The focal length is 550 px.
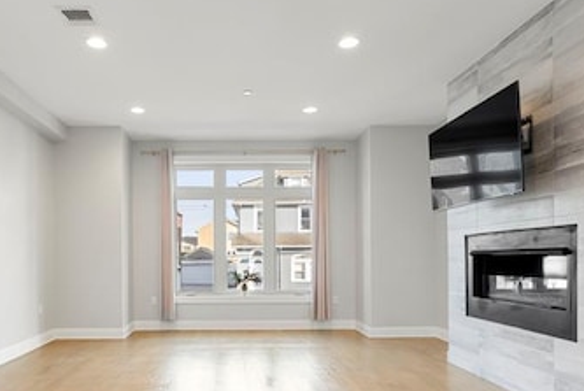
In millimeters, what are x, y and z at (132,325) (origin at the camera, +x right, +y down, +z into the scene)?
(-2297, 1859, 7512)

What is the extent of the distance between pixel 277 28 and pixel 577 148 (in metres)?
2.14

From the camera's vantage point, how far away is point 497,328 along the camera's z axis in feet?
14.6

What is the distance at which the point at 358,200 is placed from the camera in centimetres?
813

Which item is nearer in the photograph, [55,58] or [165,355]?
[55,58]

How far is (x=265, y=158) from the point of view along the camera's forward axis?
27.2 feet

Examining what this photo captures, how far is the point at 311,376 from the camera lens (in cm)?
463

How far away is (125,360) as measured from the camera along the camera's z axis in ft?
17.3

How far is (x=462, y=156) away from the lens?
15.1ft

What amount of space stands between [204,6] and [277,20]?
56 cm

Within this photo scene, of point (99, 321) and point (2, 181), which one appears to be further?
point (99, 321)

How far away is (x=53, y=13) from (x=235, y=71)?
5.69 feet

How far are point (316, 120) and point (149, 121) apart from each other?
2.07 metres

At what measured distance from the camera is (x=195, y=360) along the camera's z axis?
208 inches

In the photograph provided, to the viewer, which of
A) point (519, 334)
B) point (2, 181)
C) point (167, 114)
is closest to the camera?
point (519, 334)

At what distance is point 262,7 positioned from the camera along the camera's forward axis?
3.86 metres

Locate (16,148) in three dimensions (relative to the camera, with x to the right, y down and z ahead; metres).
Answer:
(-2.94, -0.50, 5.66)

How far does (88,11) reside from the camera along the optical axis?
12.3 feet

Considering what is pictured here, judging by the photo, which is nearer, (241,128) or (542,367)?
(542,367)

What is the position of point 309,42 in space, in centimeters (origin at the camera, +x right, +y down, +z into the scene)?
(11, -117, 453)

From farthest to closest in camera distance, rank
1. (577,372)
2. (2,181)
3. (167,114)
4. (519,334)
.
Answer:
(167,114)
(2,181)
(519,334)
(577,372)

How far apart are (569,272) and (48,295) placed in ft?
18.5

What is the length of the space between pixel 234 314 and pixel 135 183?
2.40 metres
